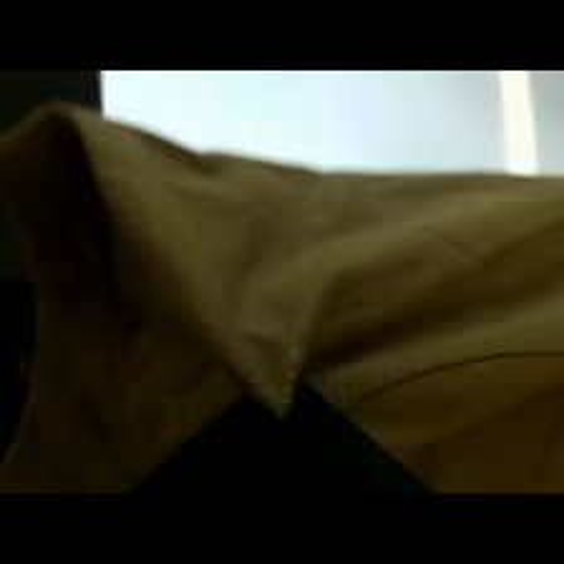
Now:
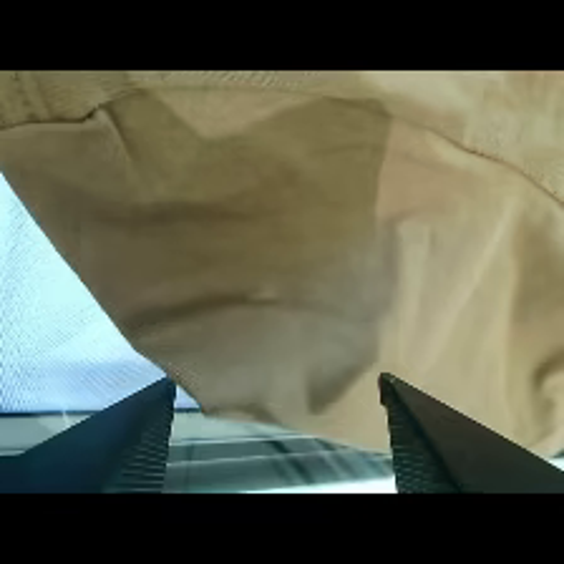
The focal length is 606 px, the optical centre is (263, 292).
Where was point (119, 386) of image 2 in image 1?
out of view
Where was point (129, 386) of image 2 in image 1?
out of view
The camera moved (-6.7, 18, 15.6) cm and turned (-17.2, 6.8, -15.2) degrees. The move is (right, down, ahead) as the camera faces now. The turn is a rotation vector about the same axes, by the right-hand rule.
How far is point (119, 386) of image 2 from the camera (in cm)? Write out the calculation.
Same point in image 1: out of view, so can't triangulate
Depth by eye ≈ 17.0 cm
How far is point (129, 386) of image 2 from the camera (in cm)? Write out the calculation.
Same point in image 1: out of view, so can't triangulate
Depth by eye ≈ 17.1 cm
